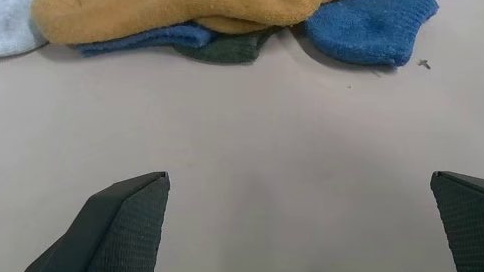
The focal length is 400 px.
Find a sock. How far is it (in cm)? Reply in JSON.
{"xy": [370, 28], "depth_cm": 23.6}
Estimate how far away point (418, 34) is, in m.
0.245
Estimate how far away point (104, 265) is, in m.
0.065
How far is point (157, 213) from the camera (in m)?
0.094
